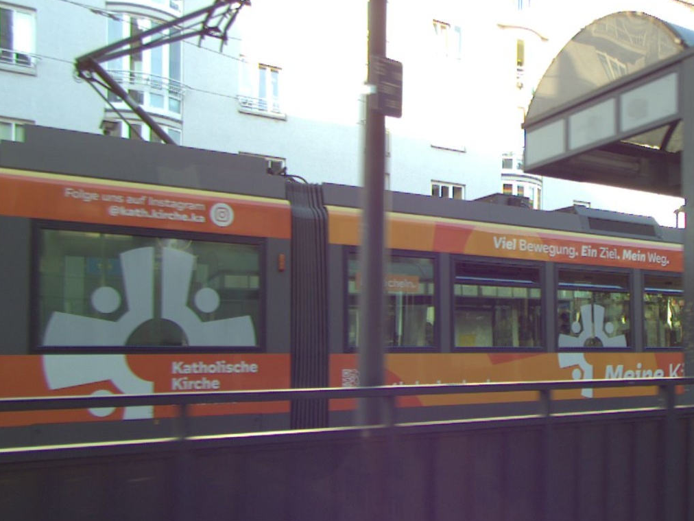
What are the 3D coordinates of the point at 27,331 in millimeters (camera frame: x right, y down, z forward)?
(-3055, 677, 6878)

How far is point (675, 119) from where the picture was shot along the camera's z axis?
327 cm

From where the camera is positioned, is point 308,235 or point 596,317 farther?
point 596,317

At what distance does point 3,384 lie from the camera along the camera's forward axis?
6.72 meters

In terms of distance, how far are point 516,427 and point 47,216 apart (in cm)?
656

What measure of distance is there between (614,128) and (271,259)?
16.0ft

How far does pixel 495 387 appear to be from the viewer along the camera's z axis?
8.99 metres

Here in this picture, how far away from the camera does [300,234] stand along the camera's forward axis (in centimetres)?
818

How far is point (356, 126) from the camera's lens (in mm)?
2453

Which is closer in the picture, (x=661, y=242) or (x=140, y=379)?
(x=140, y=379)

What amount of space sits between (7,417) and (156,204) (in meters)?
2.47

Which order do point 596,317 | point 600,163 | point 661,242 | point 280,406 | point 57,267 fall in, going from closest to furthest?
1. point 600,163
2. point 57,267
3. point 280,406
4. point 596,317
5. point 661,242

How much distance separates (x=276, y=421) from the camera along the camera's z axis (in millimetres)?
7725

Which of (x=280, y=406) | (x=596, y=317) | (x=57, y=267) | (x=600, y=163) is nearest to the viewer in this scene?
(x=600, y=163)

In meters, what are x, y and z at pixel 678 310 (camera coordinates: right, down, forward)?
(1.59, 0.23, 3.08)

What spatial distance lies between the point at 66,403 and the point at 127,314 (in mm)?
1015

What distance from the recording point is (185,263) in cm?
755

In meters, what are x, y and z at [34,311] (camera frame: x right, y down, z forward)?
(-3.01, 0.50, 6.94)

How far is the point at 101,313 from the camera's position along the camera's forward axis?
7.13 metres

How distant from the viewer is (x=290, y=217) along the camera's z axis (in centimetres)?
815

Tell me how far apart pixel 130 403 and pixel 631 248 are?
761 cm

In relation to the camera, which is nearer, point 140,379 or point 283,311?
point 140,379

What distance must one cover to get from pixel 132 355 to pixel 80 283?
0.85 meters
